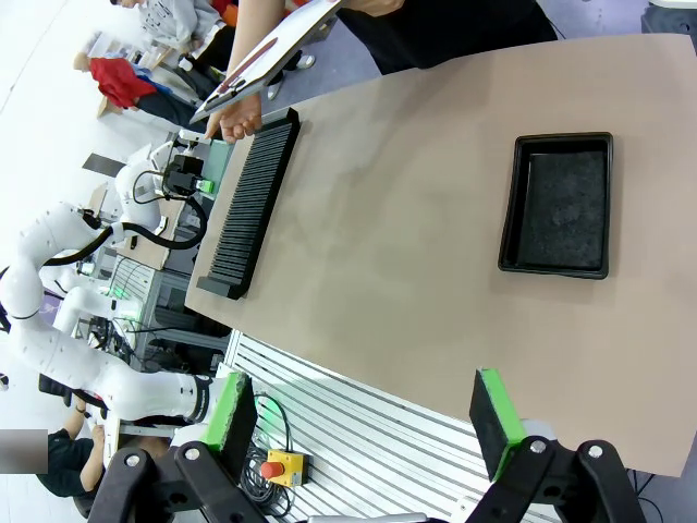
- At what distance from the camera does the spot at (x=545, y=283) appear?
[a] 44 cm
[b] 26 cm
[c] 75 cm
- a
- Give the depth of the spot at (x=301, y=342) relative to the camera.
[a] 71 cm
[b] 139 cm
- a
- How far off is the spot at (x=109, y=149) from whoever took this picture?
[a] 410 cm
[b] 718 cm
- a
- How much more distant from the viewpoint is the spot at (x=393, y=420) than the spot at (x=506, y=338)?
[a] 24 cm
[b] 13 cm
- a
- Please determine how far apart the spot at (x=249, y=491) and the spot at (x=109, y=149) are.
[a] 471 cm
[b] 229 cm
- a
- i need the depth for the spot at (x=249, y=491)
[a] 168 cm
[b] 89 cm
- b
